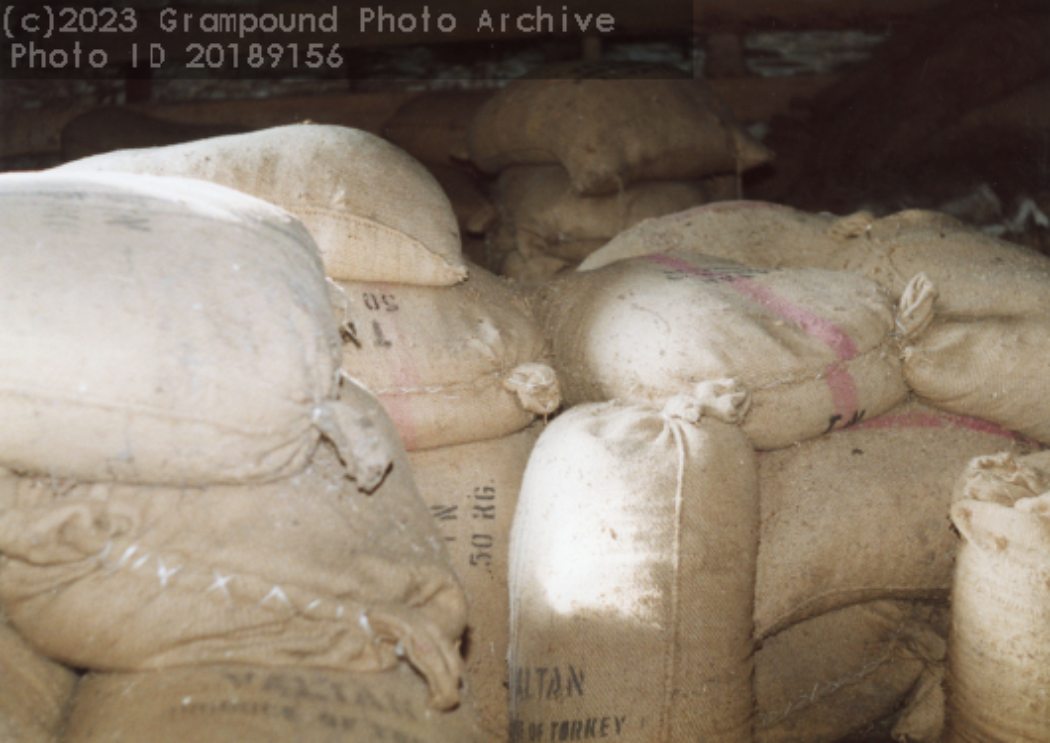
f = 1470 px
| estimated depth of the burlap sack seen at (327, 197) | 222cm |
